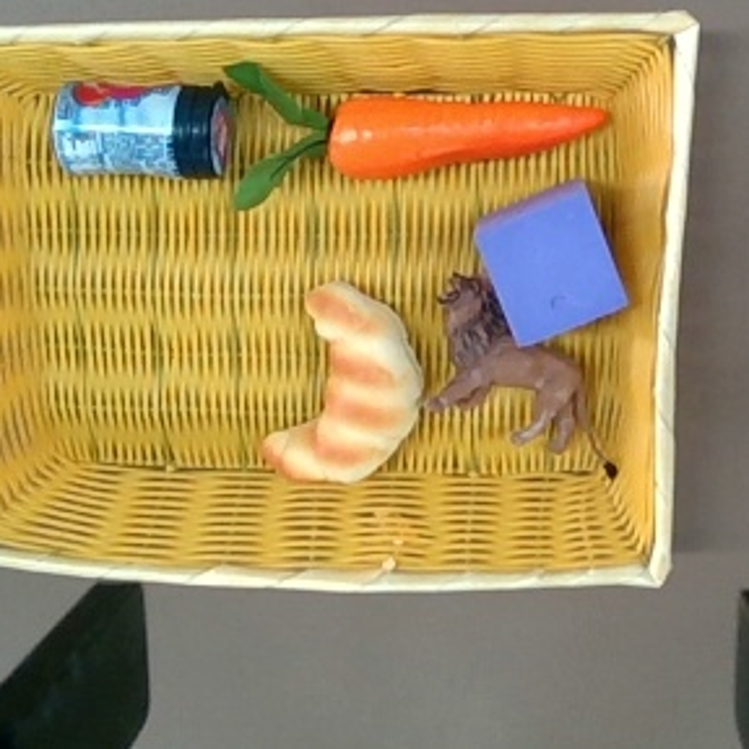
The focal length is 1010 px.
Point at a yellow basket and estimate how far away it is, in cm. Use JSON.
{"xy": [110, 321], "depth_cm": 56.9}
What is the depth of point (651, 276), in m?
0.51
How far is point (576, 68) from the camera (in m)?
0.51
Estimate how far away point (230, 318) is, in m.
0.57
